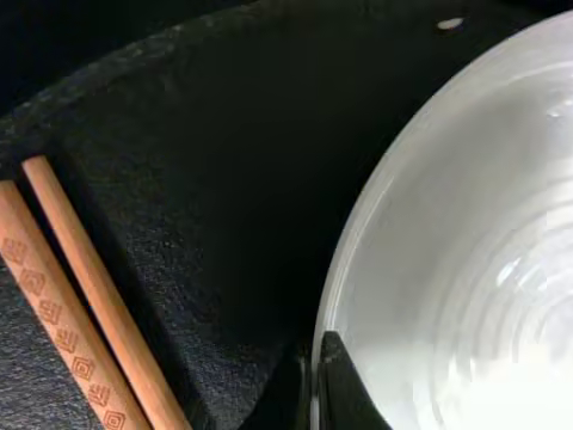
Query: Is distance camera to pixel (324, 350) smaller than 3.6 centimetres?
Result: no
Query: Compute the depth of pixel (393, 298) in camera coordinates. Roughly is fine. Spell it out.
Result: ten centimetres
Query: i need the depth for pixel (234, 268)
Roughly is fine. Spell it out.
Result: ten centimetres
